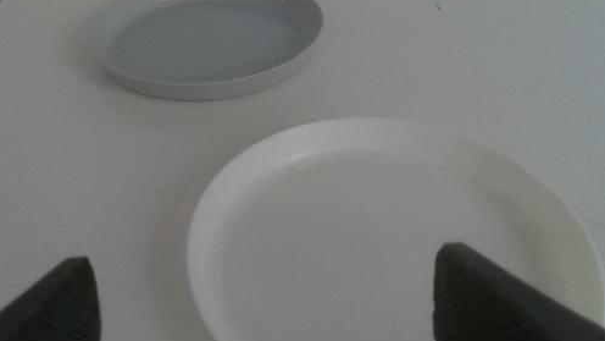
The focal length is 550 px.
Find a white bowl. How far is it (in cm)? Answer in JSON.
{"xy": [387, 240], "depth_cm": 29.5}
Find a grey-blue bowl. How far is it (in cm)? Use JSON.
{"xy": [210, 32], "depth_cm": 48.7}
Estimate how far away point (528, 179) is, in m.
0.31
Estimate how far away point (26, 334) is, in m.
0.09
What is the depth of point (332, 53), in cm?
45.7
